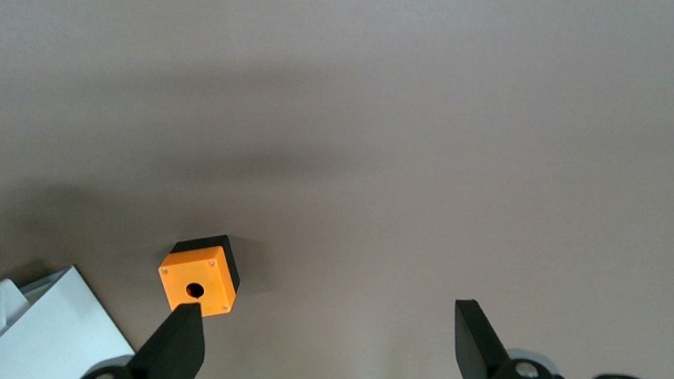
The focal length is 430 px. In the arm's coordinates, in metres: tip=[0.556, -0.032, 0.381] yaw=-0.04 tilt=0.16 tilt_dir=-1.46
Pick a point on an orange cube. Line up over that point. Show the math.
Orange cube: pixel (200, 279)
Spot straight below the gripper: (337, 116)
Error right in the image ≈ -0.172 m
Error up in the image ≈ -0.187 m
Image right, in the arm's axes = (cos(yaw), sin(yaw)) = (cos(-0.04), sin(-0.04)) = (0.999, -0.040)
Image up, in the arm's axes = (-sin(yaw), cos(yaw)) = (0.040, 0.999)
Move = error right * image right + error up * image up = -0.172 * (0.999, -0.040) + (-0.187) * (0.040, 0.999) = (-0.179, -0.180) m
New position = tip + move = (0.556, -0.032) + (-0.179, -0.180) = (0.377, -0.212) m
Distance to move = sqrt((-0.179)^2 + (-0.180)^2) = 0.254 m
Lined up already (within 0.02 m)? 0.254 >= 0.02, so no
